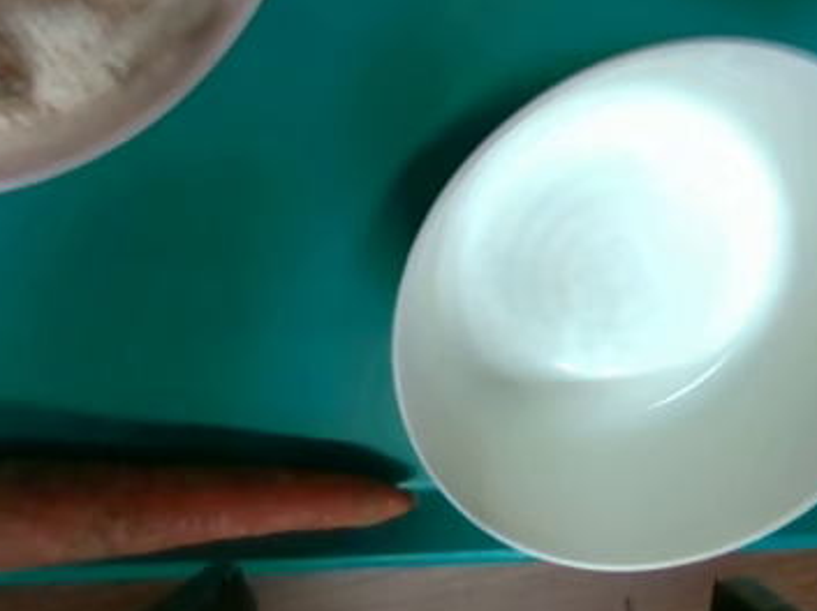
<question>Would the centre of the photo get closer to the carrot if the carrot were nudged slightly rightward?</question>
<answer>yes</answer>
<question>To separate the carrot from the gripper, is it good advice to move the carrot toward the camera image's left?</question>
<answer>yes</answer>
